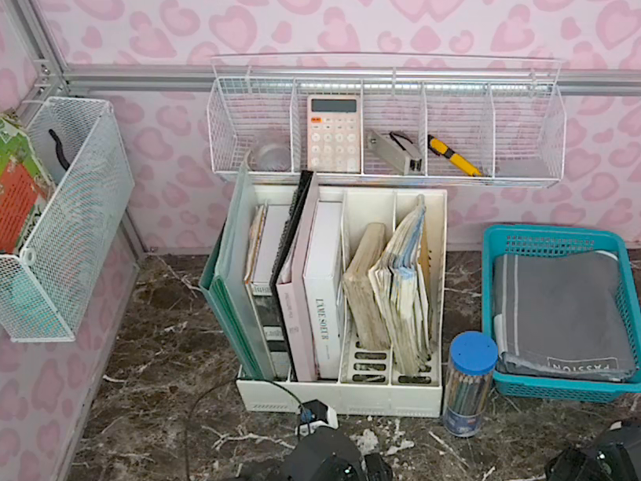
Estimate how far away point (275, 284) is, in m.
0.767
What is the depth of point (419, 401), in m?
0.950
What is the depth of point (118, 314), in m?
1.185
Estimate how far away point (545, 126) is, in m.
1.018
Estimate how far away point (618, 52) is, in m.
0.959
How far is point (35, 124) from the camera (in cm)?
87.0
